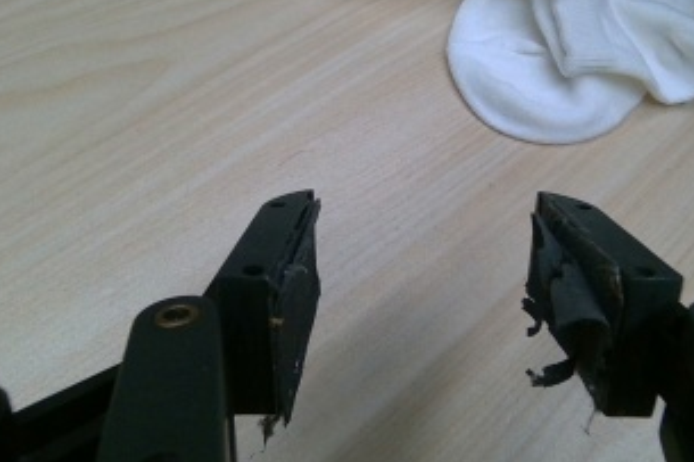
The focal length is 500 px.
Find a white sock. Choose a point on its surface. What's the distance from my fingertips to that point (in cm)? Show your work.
Where the fingertips would meet: at (426, 240), depth ~ 11.4 cm
White sock: at (581, 33), depth ~ 17.0 cm
Forward = object depth - fingertip depth = 17.0 - 11.4 = 5.6 cm
Right of the fingertips ~ 5.8 cm
Down from the fingertips ~ -6.8 cm
Total distance = sqrt(forward**2 + right**2 + down**2) = sqrt(5.6**2 + 5.8**2 + (-6.8)**2) = 10.5 cm
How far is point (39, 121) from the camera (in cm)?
15.1
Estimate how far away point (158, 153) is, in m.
0.149
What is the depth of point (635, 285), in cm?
6.9
